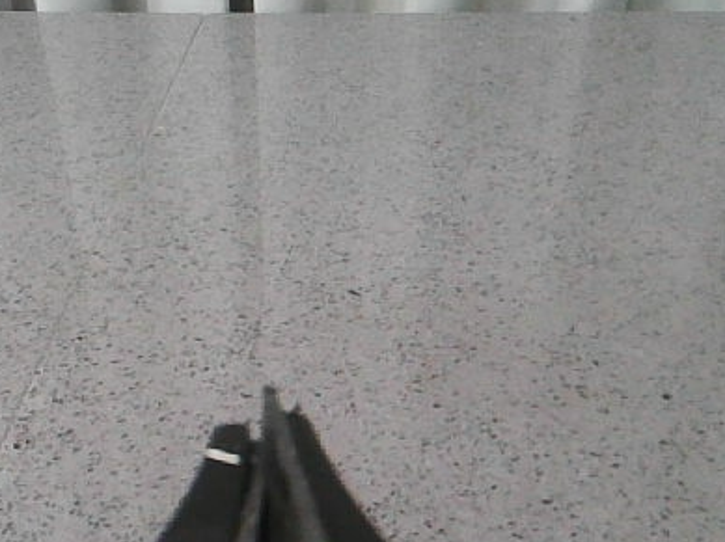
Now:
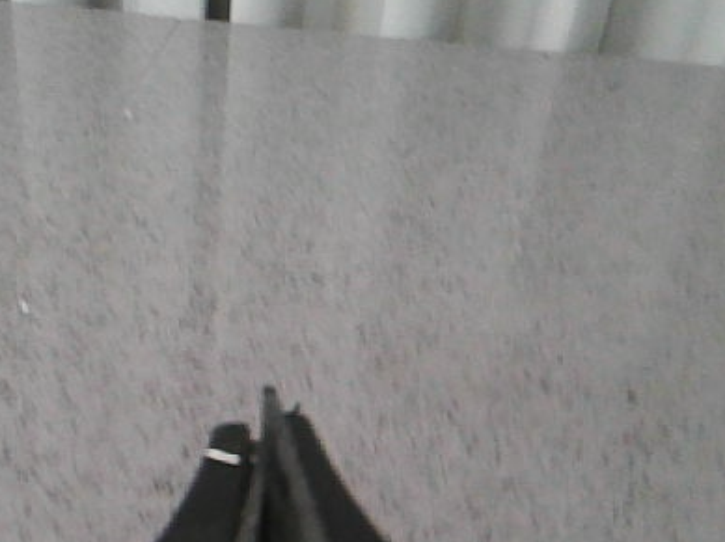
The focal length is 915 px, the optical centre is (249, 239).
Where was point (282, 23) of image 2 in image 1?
[305, 9]
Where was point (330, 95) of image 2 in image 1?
[358, 86]
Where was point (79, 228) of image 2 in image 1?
[124, 259]
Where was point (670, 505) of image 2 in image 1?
[705, 510]
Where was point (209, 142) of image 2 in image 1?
[242, 151]
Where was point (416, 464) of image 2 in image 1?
[460, 486]
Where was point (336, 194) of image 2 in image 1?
[369, 198]
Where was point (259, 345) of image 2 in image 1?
[304, 371]
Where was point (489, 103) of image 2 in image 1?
[517, 78]
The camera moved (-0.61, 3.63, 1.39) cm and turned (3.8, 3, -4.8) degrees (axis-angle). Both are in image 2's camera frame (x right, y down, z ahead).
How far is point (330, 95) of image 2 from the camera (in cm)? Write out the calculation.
In image 1: (358, 86)
Lens distortion: small
Without the rotation = (358, 86) rotated by (-3.8, -3, 4.8) degrees = (319, 156)
Shift in y = 156 - 95 = 61 px
Pixels from centre = 156 - 239 = -83 px
Depth = (focal length * move down - pixels from centre * move ahead) / shift = (915 * 3.63 - (-83) * 1.39) / 61 = (3321.45 - (-115.37)) / 61 = 3436.82 / 61 = 56.3 cm
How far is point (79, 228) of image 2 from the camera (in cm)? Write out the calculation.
In image 1: (124, 259)
Lens distortion: small
Without the rotation = (124, 259) rotated by (-3.8, -3, 4.8) degrees = (71, 308)
Shift in y = 308 - 228 = 80 px
Pixels from centre = 308 - 239 = 69 px
Depth = (focal length * move down - pixels from centre * move ahead) / shift = (915 * 3.63 - 69 * 1.39) / 80 = (3321.45 - 95.91) / 80 = 3225.54 / 80 = 40.3 cm
